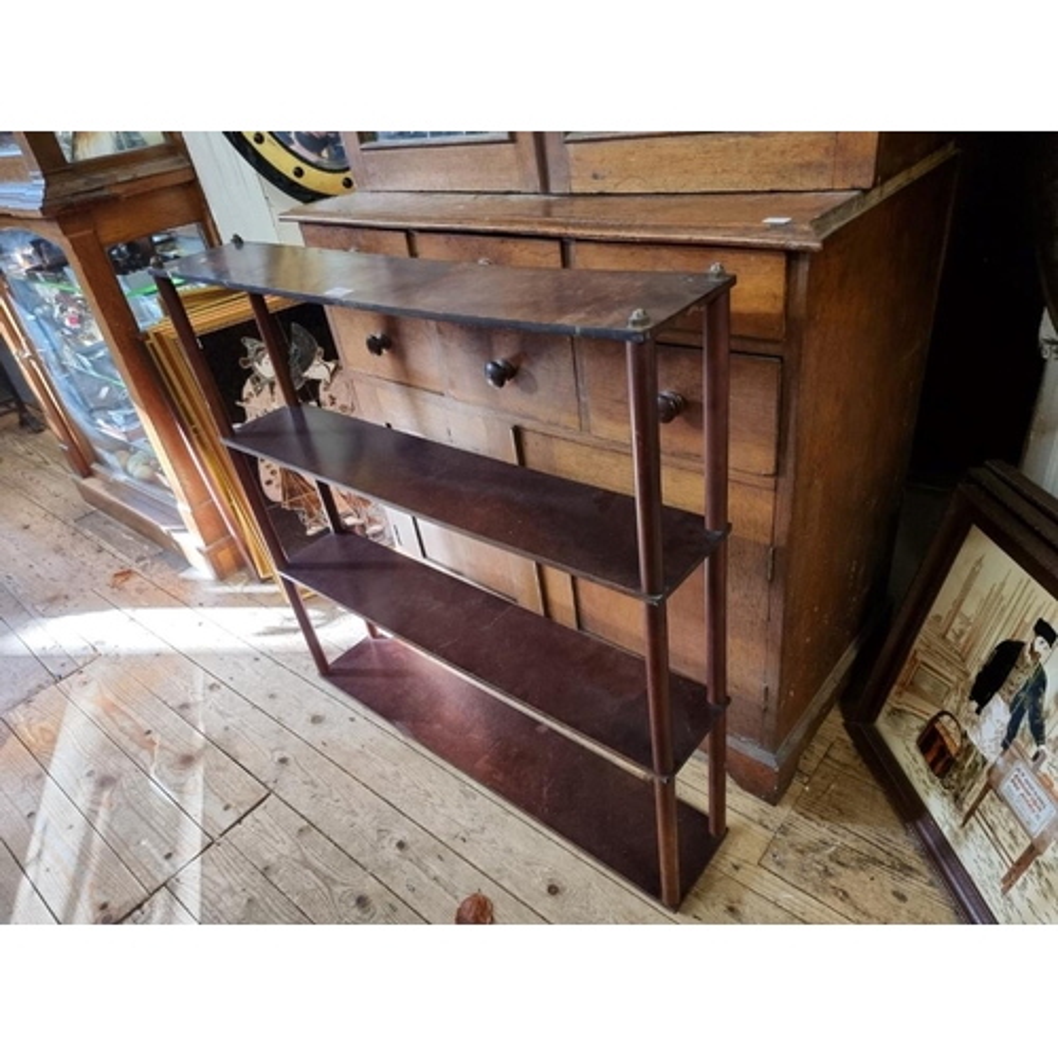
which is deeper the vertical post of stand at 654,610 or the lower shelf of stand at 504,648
The lower shelf of stand

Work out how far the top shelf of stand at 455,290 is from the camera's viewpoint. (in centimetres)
145.5 centimetres

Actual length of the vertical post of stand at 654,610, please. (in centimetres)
82.1 centimetres

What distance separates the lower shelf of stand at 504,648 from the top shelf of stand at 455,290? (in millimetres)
746 millimetres

